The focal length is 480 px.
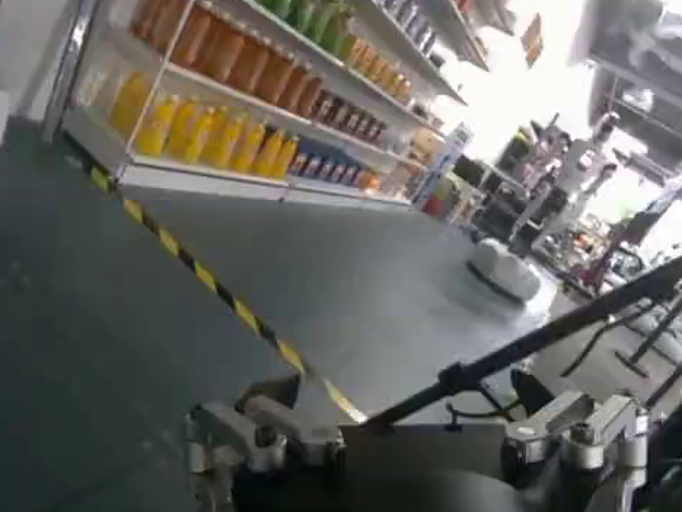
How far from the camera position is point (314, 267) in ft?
6.949

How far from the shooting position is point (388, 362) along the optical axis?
1.702 m

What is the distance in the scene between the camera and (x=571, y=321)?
0.517 metres

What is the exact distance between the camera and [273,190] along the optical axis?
271.8 cm

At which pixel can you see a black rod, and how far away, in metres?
(615, 296), 0.492 metres

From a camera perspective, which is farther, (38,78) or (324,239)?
(324,239)

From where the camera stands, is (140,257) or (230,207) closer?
(140,257)

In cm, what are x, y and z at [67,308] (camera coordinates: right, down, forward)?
(-59.1, 11.5, 110.3)

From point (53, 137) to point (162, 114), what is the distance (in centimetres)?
39.8

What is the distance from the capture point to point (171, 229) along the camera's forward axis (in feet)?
5.651

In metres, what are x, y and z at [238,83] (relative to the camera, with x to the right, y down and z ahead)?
(-0.417, -0.705, 2.044)

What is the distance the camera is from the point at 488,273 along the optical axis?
12.667 ft

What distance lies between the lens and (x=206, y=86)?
2008 millimetres

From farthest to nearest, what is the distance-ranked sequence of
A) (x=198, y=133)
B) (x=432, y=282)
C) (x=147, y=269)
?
(x=432, y=282), (x=198, y=133), (x=147, y=269)

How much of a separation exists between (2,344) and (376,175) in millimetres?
3340

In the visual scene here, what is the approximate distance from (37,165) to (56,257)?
21.06 inches

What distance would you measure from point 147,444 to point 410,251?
8.931 feet

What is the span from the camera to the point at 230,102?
7.065 feet
